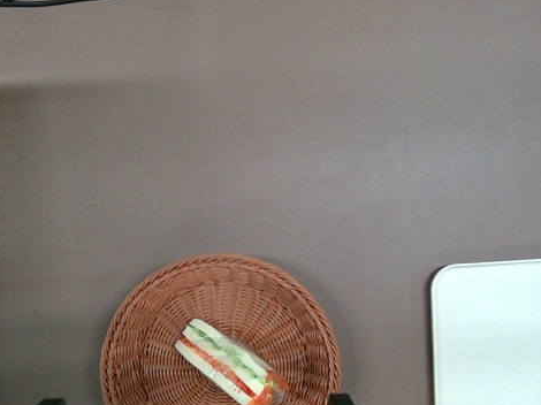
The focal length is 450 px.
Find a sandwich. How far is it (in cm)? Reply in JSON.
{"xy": [233, 365], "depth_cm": 49.8}
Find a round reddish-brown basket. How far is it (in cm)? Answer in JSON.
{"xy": [151, 315], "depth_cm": 57.5}
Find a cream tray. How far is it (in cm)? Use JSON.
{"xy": [518, 360], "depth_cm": 60.3}
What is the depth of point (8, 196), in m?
0.582
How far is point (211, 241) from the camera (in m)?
0.589
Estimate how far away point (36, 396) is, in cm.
59.5
